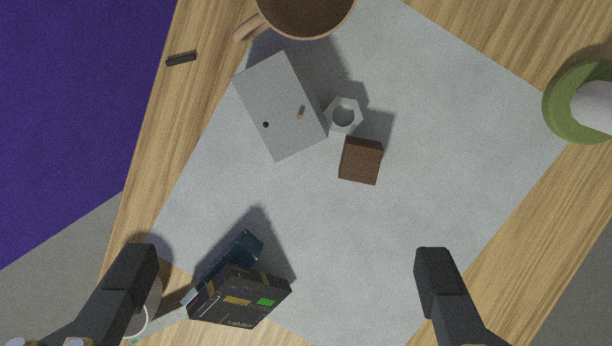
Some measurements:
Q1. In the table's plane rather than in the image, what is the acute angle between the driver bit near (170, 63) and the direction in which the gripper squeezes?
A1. 13°

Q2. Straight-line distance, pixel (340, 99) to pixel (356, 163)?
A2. 72 mm

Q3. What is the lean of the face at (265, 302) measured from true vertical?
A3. 52°

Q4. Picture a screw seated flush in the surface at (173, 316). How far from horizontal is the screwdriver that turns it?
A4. 90°

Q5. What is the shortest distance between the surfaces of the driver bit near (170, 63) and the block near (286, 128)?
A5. 55 mm

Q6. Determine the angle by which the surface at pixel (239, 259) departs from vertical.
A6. 90°

